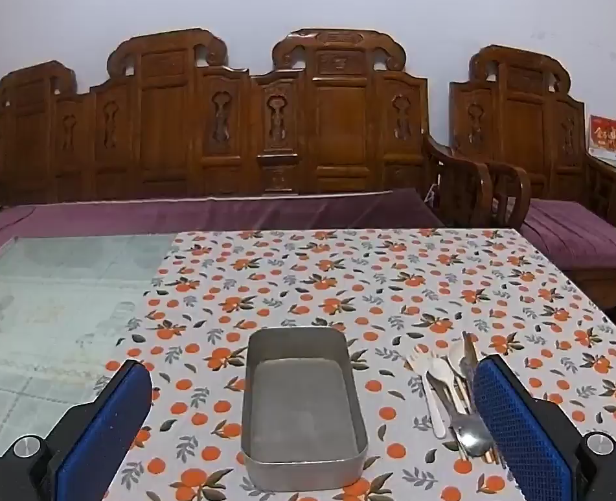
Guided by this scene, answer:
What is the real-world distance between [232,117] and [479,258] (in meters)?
1.09

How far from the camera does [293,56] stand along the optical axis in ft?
4.70

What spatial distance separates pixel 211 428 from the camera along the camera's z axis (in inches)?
16.52

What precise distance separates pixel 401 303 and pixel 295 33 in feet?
3.98

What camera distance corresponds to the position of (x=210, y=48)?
1.41 meters

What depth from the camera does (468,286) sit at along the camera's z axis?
703 millimetres

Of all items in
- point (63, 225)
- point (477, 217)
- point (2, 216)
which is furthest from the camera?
point (2, 216)

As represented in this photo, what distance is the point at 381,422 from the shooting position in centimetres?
43.0

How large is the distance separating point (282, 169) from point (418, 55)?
73.5cm

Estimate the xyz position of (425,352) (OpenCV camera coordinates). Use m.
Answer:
(0.168, 0.146, 0.539)

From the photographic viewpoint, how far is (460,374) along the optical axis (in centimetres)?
48.2

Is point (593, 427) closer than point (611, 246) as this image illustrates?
Yes

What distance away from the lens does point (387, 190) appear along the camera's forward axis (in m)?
1.53

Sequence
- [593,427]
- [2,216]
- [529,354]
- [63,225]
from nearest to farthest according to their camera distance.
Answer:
[593,427], [529,354], [63,225], [2,216]

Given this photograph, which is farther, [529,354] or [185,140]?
[185,140]

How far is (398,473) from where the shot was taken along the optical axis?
1.193 feet

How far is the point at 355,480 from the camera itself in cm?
35.3

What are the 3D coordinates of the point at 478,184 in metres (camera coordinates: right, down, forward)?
(0.458, -0.178, 0.994)

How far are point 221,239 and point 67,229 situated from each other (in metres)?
0.75

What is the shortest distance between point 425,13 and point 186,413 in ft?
5.30

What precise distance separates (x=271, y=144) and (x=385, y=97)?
1.593ft

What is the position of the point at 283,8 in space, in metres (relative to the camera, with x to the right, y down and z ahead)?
(-0.100, -0.959, 1.368)

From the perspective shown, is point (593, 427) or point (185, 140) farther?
point (185, 140)
